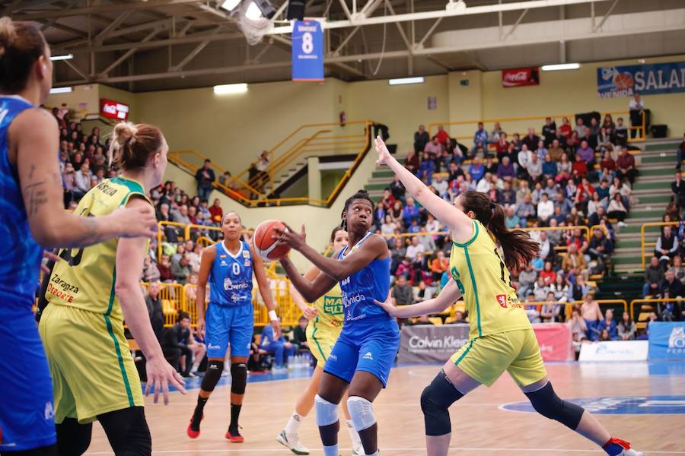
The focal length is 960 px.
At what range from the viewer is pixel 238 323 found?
30.1ft

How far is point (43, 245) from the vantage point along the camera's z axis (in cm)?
294

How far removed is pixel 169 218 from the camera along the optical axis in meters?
23.6

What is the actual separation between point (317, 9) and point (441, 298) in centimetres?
2537

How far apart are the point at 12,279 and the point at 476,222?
131 inches

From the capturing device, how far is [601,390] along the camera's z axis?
12.9 metres

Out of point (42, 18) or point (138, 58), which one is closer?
point (42, 18)

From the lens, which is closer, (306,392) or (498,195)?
(306,392)

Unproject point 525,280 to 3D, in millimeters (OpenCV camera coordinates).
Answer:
(4428, 1280, 23141)

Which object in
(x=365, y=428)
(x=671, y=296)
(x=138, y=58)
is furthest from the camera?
(x=138, y=58)

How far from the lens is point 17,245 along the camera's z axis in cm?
299

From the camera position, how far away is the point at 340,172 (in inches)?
1293

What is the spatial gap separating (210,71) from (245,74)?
14.9 ft

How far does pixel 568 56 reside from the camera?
3111 cm

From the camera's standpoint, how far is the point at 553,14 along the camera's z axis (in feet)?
97.9

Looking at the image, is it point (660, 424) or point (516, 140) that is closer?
point (660, 424)

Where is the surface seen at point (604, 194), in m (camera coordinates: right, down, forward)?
(7.24, -0.94, 26.42)

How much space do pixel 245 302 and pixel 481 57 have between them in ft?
79.5

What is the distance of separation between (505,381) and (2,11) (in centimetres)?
1674

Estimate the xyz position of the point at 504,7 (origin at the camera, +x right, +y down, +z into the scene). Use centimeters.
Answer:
(379, -514, 2231)

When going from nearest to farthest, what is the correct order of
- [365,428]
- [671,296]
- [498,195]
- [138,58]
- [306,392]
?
[365,428] < [306,392] < [671,296] < [498,195] < [138,58]

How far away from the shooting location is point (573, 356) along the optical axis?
20656mm

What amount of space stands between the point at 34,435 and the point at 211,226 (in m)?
23.1
